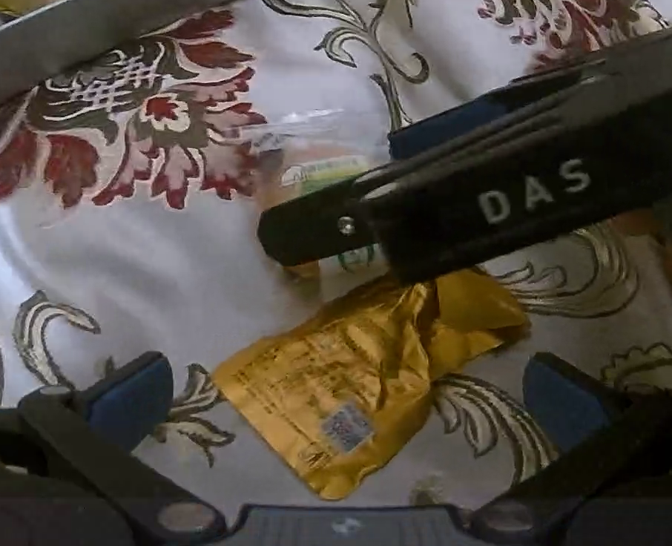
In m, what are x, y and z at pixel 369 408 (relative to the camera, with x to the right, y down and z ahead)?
(0.010, 0.041, 0.165)

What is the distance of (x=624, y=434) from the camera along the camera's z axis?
0.08 m

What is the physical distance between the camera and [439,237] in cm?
11.5

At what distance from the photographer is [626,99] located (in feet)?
0.30

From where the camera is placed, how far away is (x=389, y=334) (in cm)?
17.9

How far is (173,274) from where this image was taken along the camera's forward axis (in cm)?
18.1

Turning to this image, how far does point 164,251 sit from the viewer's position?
0.598 ft

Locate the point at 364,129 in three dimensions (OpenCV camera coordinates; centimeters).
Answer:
(1.2, -6.0, 22.6)

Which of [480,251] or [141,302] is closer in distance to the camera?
[480,251]

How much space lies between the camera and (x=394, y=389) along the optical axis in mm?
168

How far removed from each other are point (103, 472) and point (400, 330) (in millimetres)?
122

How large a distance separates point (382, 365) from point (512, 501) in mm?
109

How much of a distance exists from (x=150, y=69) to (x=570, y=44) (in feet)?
0.64

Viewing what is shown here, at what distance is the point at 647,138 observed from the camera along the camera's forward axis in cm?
9.0

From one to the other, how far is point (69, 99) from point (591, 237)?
0.703ft

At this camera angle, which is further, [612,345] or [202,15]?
[202,15]

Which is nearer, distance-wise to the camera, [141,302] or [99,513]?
[99,513]
